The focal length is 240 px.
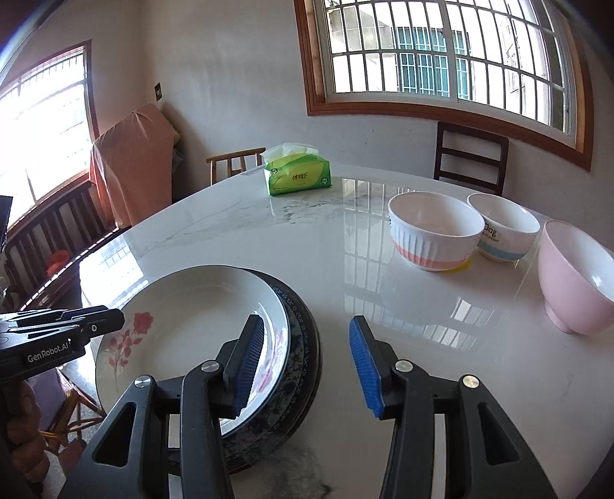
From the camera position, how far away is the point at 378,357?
0.267ft

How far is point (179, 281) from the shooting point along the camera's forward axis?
0.693 ft

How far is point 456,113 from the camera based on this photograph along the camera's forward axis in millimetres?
714

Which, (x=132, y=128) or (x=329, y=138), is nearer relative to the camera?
(x=329, y=138)

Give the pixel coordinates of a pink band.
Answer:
(425, 261)

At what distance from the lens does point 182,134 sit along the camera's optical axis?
179.4cm

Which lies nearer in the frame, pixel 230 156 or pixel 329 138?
pixel 329 138

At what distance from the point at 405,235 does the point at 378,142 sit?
1000mm

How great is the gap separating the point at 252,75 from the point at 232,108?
310 millimetres

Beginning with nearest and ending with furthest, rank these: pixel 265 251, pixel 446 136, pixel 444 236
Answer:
1. pixel 444 236
2. pixel 265 251
3. pixel 446 136

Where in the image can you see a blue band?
(500, 253)

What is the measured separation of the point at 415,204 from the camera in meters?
0.274

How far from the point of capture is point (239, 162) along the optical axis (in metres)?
1.428

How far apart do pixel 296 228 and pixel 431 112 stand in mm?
930

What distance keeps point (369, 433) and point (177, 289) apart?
209 millimetres

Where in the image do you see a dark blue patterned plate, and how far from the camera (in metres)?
(302, 357), 0.144 metres

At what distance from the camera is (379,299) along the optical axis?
0.721ft

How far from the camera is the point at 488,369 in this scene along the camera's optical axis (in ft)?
0.444

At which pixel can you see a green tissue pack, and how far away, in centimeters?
(297, 172), 45.3 centimeters

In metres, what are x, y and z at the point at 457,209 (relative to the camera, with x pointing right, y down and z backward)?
(0.190, -0.064, -0.249)

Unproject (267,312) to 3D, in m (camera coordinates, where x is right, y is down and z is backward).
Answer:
(-0.030, 0.041, -0.182)
